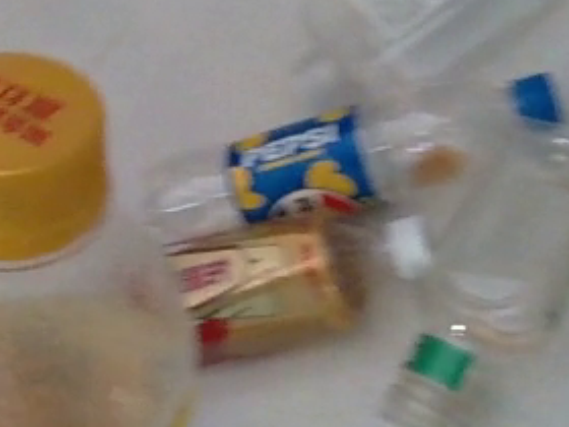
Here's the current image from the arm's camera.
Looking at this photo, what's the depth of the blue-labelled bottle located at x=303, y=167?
437mm

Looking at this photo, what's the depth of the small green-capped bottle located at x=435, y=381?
375mm

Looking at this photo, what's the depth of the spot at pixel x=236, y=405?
458mm

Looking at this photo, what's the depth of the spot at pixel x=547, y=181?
397mm

